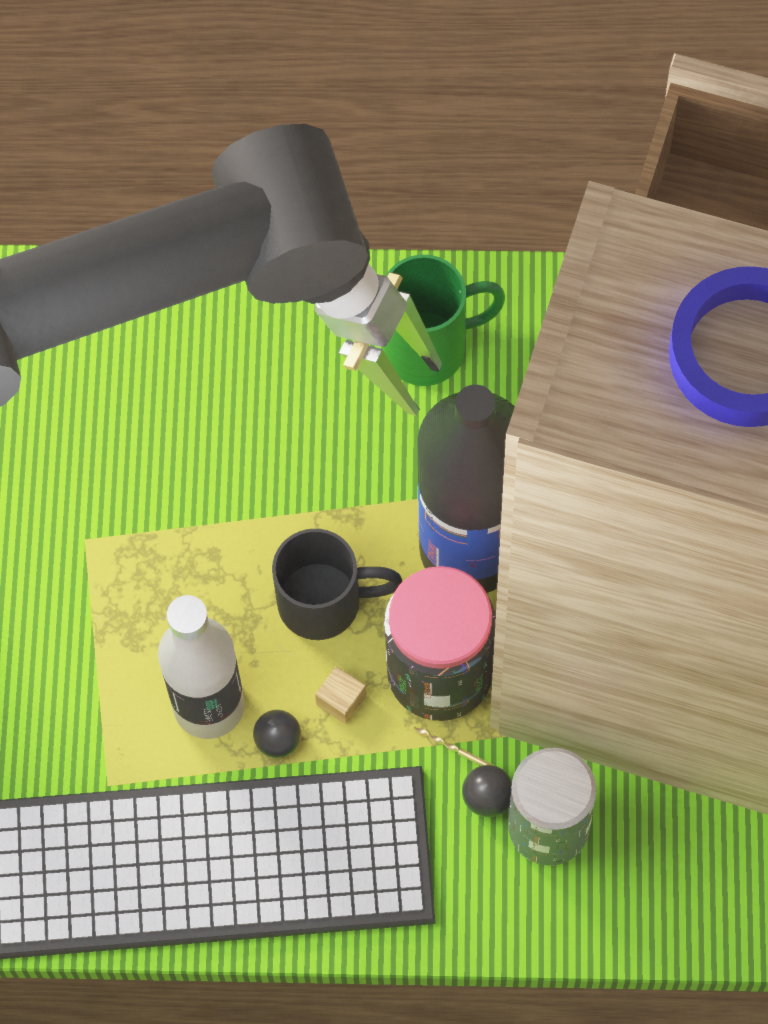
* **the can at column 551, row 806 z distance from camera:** 2.31 metres
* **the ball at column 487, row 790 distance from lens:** 2.40 metres
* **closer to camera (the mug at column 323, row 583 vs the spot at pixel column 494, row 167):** the mug at column 323, row 583
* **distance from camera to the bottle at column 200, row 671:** 2.32 metres
